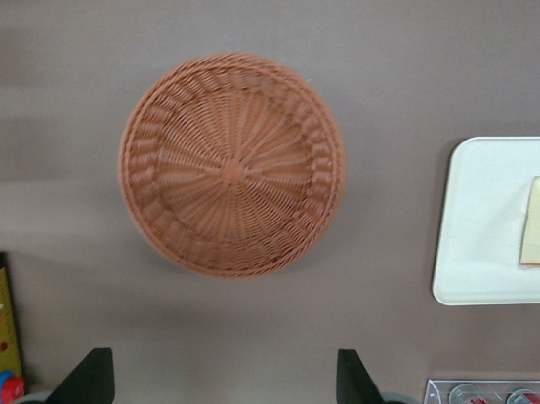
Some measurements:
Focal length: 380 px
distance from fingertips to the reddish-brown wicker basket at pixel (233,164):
0.387m
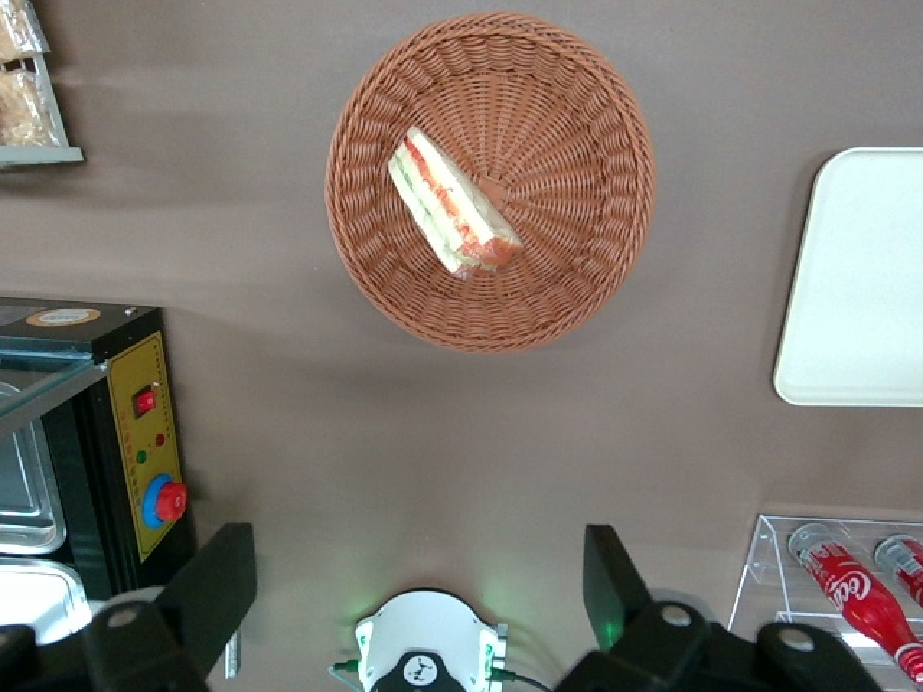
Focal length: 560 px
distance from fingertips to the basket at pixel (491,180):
0.422m
